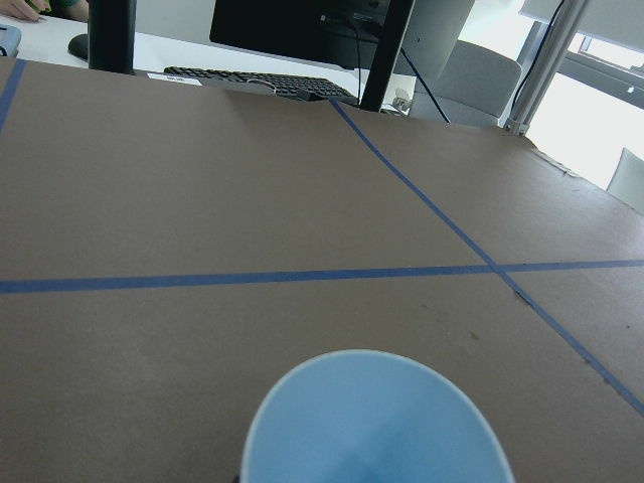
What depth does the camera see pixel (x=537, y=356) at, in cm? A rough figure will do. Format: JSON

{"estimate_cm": 33}

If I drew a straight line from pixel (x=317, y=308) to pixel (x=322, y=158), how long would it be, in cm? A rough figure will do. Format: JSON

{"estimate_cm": 26}

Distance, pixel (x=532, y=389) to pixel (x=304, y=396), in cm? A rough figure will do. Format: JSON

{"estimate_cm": 20}

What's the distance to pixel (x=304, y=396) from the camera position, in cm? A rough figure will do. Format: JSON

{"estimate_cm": 17}

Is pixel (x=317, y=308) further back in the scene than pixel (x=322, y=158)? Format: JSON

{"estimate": false}

